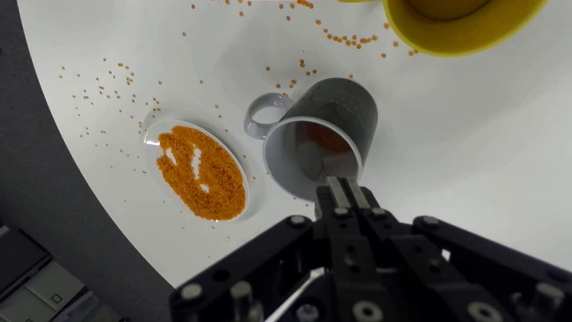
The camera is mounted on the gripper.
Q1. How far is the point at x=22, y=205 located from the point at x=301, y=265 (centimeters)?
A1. 384.0 centimetres.

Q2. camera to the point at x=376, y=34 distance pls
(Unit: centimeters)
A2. 27.8 centimetres.

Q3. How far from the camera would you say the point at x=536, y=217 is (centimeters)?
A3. 31.3 centimetres.

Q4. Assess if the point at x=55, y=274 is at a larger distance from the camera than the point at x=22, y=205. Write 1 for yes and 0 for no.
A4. 1

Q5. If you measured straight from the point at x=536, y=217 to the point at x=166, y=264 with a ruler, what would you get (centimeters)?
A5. 69.0 centimetres.

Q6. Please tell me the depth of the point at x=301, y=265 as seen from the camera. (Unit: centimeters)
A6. 11.7 centimetres.

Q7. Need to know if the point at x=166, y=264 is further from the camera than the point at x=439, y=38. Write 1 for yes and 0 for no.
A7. 1

